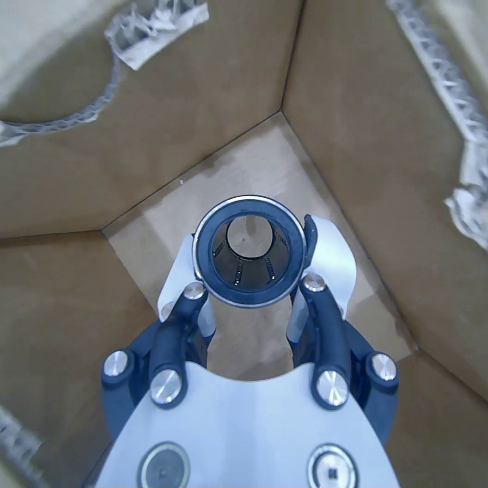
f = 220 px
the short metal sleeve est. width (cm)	5
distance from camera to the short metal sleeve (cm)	11
